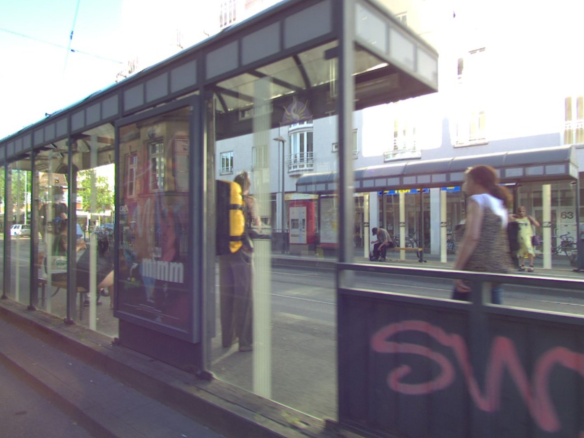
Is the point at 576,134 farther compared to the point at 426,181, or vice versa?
the point at 576,134

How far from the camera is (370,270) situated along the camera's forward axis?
37.1 ft

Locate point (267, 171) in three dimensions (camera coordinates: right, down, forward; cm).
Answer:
(-16, -30, 268)

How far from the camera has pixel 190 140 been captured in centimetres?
321

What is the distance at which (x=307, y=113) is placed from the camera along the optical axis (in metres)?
4.17

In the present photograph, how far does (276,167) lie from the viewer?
8.77 ft

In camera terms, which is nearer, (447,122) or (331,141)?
(331,141)

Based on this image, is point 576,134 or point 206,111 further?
point 576,134

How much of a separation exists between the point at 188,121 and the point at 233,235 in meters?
0.99

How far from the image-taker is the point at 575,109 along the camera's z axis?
16.3m

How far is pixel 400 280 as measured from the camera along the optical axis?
1038 centimetres

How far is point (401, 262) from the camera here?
11693 millimetres

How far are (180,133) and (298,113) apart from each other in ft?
4.55

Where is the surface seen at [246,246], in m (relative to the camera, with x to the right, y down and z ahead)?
(-0.42, 0.24, 3.71)

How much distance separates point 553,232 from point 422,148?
1041cm

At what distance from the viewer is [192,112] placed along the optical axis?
306 cm

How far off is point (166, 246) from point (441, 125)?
48.2 feet

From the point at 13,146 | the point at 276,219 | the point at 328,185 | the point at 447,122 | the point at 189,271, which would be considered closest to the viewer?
the point at 328,185

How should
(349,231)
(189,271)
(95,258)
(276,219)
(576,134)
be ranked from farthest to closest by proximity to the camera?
(576,134) > (189,271) > (95,258) > (276,219) > (349,231)

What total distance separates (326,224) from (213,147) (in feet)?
4.00

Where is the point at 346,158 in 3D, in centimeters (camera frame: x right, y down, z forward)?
(31, -33, 232)

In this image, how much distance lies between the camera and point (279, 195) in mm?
2676

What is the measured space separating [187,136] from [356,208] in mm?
1640
